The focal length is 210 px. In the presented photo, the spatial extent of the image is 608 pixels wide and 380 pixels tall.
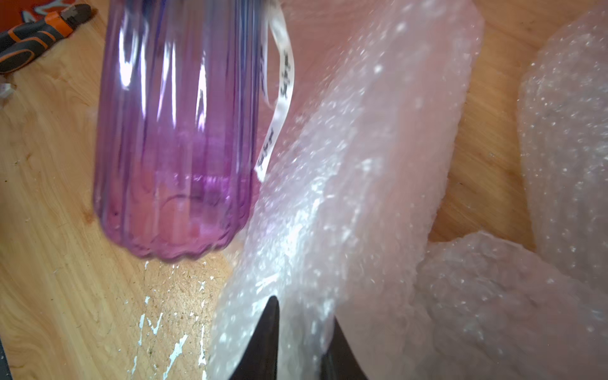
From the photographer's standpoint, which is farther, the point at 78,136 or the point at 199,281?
the point at 78,136

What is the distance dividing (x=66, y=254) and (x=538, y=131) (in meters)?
0.455

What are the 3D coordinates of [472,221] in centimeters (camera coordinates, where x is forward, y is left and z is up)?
(19.0, -15.6, -2.9)

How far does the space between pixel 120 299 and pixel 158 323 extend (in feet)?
0.151

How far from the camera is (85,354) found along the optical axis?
7.49 inches

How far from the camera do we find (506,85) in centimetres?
22.7

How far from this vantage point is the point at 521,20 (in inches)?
9.92

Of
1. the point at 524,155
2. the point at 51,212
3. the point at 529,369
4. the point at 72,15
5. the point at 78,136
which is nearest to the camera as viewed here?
the point at 529,369

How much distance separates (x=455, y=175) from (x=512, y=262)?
4.95 inches

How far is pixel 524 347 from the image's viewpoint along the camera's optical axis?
3.45 inches

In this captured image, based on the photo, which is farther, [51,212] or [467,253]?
[51,212]

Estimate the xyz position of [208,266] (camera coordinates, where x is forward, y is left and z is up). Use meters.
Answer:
(0.202, 0.085, -0.071)

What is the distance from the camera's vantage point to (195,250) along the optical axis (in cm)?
20.5

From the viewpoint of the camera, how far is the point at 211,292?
0.195 meters

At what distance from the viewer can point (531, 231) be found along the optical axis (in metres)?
0.182

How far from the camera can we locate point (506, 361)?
9.0 centimetres

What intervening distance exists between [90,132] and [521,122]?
48.2cm

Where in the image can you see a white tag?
[279,108]

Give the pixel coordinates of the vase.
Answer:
[171,131]
